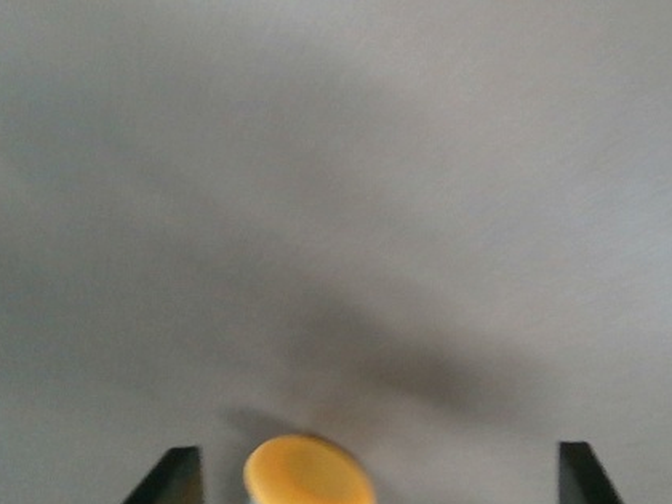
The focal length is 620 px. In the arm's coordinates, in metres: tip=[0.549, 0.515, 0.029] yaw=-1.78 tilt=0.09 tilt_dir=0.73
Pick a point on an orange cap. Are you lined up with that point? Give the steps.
Orange cap: at (309, 485)
Spot straight below the gripper: (394, 411)
Offset right in the image ≈ -0.023 m
Offset up in the image ≈ -0.014 m
Image right, in the arm's axes = (cos(yaw), sin(yaw)) = (cos(-1.78), sin(-1.78)) = (-0.208, -0.978)
Image up, in the arm's axes = (-sin(yaw), cos(yaw)) = (0.978, -0.208)
Move = offset right · image right + offset up · image up = -0.023 · (-0.208, -0.978) + (-0.014) · (0.978, -0.208) = (-0.009, 0.025) m
New position = tip + move = (0.549, 0.515) + (-0.009, 0.025) = (0.540, 0.540) m
Length of the move = √((-0.009)² + 0.025²) = 0.027 m
Lined up (within 0.02 m)? 0.027 ≥ 0.02, so no
